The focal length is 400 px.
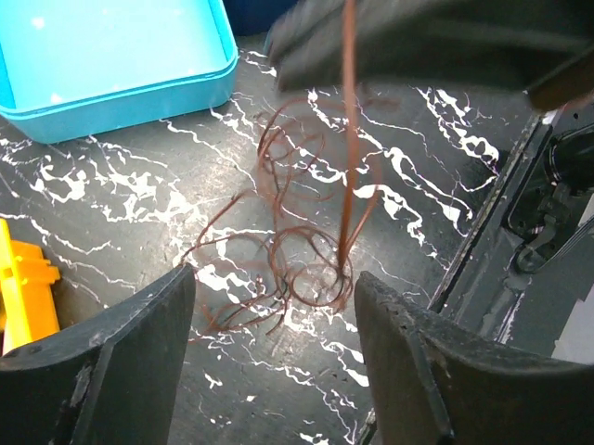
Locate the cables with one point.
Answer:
(343, 243)

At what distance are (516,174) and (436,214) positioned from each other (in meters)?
0.102

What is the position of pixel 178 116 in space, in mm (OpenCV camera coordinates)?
(-106, -95, 353)

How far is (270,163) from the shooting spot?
1.196 ft

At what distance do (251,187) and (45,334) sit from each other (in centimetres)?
19.4

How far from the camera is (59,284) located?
312 millimetres

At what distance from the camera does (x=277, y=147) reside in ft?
1.208

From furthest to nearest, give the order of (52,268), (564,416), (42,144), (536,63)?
(42,144), (52,268), (536,63), (564,416)

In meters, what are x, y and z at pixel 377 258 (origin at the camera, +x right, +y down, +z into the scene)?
(0.073, 0.033, 0.372)

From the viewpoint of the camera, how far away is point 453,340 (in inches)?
3.17

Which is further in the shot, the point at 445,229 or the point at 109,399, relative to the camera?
the point at 445,229

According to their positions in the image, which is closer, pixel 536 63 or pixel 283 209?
pixel 536 63

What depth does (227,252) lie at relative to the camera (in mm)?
344

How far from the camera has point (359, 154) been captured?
384mm

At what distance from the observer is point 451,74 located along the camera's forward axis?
0.389 feet

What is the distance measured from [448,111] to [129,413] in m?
0.409

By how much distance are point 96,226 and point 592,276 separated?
18.86 inches

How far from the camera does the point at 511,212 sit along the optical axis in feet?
1.325
